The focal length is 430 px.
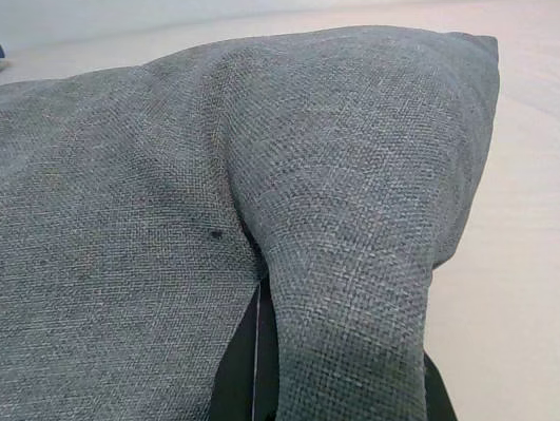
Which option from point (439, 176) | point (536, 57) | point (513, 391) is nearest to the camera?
point (439, 176)

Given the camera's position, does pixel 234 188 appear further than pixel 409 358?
Yes

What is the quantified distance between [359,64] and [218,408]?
0.091 m

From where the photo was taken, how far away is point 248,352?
7.2 centimetres

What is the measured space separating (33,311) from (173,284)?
0.035 m

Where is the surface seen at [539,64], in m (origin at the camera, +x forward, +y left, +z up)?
(0.557, -0.333, 0.186)

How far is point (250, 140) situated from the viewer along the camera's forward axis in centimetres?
11.0

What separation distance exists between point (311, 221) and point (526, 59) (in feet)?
2.028

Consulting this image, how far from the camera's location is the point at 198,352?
9.7cm

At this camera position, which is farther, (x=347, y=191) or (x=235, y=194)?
(x=235, y=194)

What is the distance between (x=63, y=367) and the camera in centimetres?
9.7

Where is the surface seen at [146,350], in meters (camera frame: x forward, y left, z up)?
(0.098, 0.031, -0.032)

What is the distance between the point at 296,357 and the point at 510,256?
30.6cm

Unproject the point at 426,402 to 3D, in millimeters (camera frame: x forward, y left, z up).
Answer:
(63, -22, -28)

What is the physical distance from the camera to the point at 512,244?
0.330 metres

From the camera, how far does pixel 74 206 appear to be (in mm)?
122

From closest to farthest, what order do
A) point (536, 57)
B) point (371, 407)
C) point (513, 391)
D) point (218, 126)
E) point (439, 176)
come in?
1. point (371, 407)
2. point (439, 176)
3. point (218, 126)
4. point (513, 391)
5. point (536, 57)

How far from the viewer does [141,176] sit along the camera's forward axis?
12.5 cm

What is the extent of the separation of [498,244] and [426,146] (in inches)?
10.89

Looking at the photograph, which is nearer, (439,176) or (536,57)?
(439,176)

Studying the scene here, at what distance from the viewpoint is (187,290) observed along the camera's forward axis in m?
0.107

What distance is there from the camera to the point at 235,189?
0.111 metres
